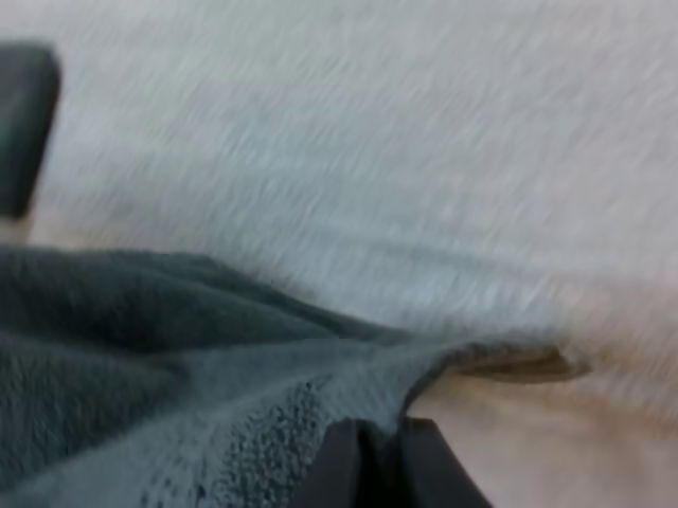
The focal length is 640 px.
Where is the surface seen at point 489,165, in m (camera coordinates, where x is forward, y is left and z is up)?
(0.329, -0.073, 0.050)

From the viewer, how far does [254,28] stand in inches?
15.73

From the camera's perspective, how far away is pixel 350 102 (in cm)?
36.6

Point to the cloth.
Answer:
(179, 370)

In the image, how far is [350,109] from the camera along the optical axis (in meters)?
0.365

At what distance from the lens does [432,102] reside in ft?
1.138

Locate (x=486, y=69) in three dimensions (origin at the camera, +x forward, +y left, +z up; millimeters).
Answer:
(339, -73, 102)

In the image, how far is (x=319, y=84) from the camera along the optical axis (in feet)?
1.232

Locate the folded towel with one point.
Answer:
[24,121]

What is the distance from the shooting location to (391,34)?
1.191 feet

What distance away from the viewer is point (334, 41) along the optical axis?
376 millimetres

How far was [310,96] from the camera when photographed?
37.6 centimetres
